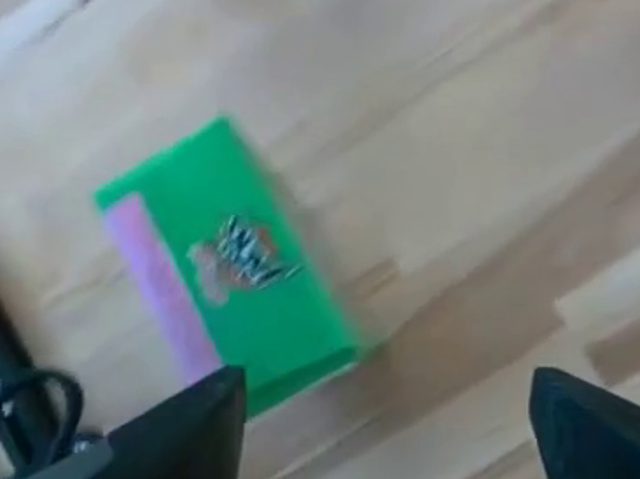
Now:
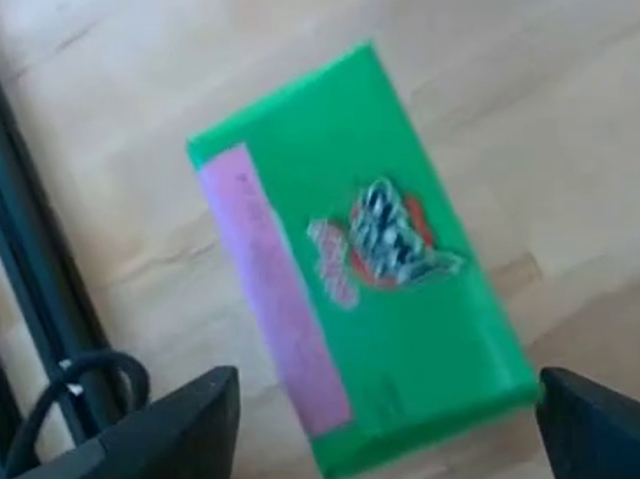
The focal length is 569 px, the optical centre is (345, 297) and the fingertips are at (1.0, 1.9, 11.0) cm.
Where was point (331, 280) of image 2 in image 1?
[207, 286]
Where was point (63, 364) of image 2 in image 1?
out of view
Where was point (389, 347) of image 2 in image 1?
[250, 333]
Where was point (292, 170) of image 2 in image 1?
[174, 210]
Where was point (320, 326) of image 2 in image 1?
[202, 319]
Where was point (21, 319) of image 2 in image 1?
out of view
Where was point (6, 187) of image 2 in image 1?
out of view
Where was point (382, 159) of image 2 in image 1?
[237, 199]
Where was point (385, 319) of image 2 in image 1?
[247, 309]
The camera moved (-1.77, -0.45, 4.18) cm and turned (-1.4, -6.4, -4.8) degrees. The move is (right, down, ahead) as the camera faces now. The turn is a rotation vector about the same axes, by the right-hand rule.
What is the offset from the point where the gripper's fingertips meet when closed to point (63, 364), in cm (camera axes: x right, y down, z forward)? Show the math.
Same point in image 1: out of view, so can't triangulate
Depth by eye ≈ 22.5 cm
Right of the camera = (x − centre x) × depth ÷ focal length = (63 − 345) × 22.5 ÷ 569 = -11.2 cm
Down from the camera = (y − centre y) × depth ÷ focal length = (364 − 297) × 22.5 ÷ 569 = 2.6 cm
From the fingertips = (right, down, depth) − fingertips = (-11.2, 2.6, 22.5) − (1.0, 1.9, 11.0) = (-12.2, 0.7, 11.5) cm
Would the fingertips close on that exact spot? no
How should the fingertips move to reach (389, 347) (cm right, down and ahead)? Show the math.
Same point in image 1: (250, 333)
Lens distortion: small
Corrected for the turn = (250, 333) rotated by (1.4, 6.4, 4.8) degrees = (312, 313)
Parallax in x = 312 − 389 = -77 px
Pixels from centre = 312 − 345 = -33 px
Depth = (focal length × move right − pixels from centre × move ahead) ÷ parallax = (569 × (-1.77) − (-33) × 4.18) ÷ (-77) = (-1007.13 − (-137.94)) ÷ (-77) = -869.19 ÷ (-77) = 11.3 cm
Right of the camera = (x − centre x) × depth ÷ focal length = (389 − 345) × 11.3 ÷ 569 = 0.9 cm
Down from the camera = (y − centre y) × depth ÷ focal length = (347 − 297) × 11.3 ÷ 569 = 1.0 cm
From the fingertips = (right, down, depth) − fingertips = (0.9, 1.0, 11.3) − (1.0, 1.9, 11.0) = (-0.1, -0.9, 0.3) cm
Would the fingertips close on that exact spot? maybe
